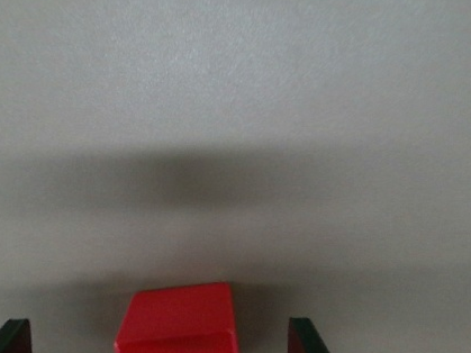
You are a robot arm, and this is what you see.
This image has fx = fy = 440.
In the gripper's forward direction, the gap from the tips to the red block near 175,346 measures 1.0 cm.
